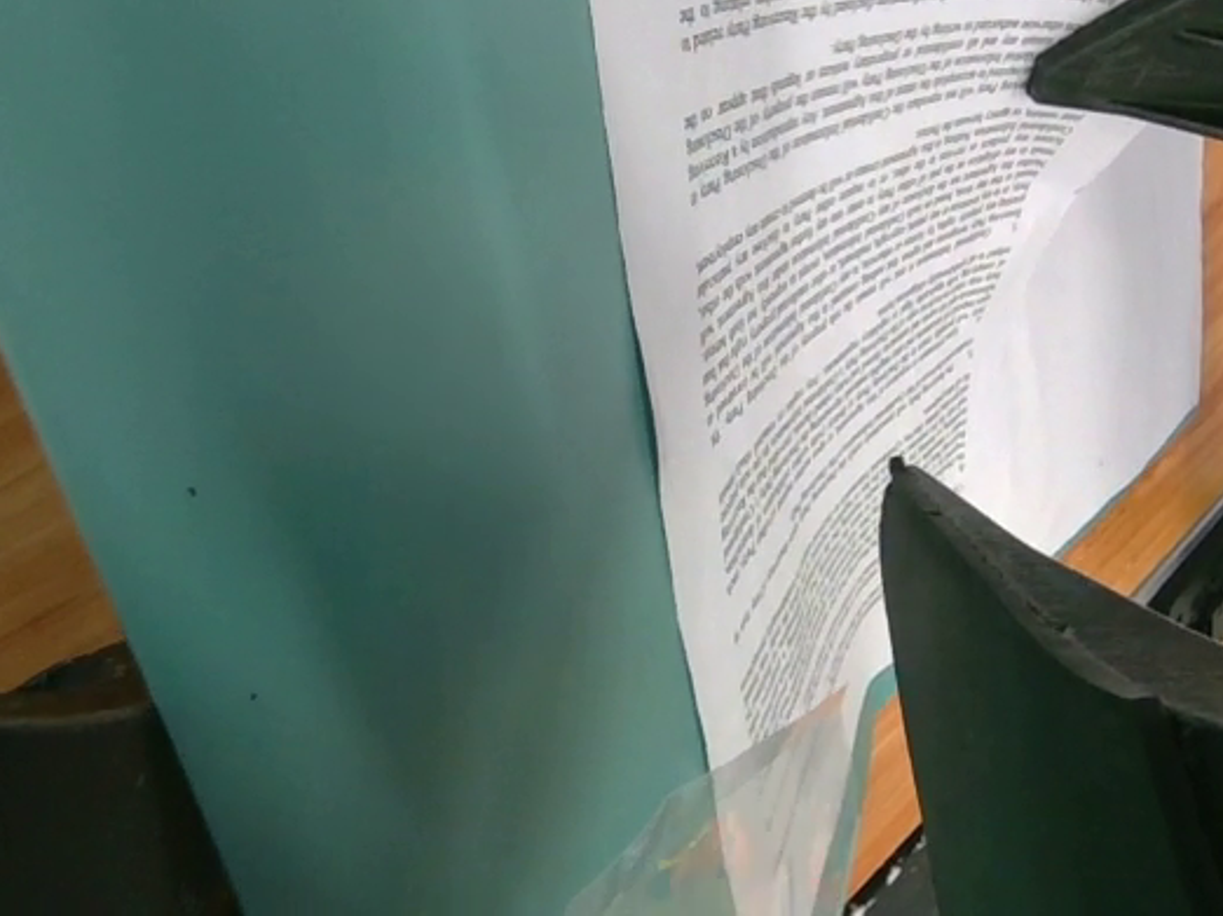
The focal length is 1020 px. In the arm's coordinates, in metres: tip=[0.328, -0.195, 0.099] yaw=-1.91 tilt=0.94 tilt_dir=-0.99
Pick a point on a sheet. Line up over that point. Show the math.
Sheet: pixel (886, 19)
Going straight down, the gripper lands at: (410, 378)
Offset right in the image ≈ 0.096 m
Offset up in the image ≈ 0.079 m
Image right, in the arm's axes = (cos(yaw), sin(yaw)) = (cos(-1.91), sin(-1.91)) = (-0.333, -0.943)
Image up, in the arm's axes = (-sin(yaw), cos(yaw)) = (0.943, -0.333)
Move = offset right · image right + offset up · image up = 0.096 · (-0.333, -0.943) + 0.079 · (0.943, -0.333) = (0.043, -0.117) m
Goal = tip + move = (0.328, -0.195) + (0.043, -0.117) = (0.371, -0.312) m
Length of the move = √(0.043² + (-0.117)²) = 0.125 m
Lined up before the move (within 0.02 m)? 0.125 ≥ 0.02, so no
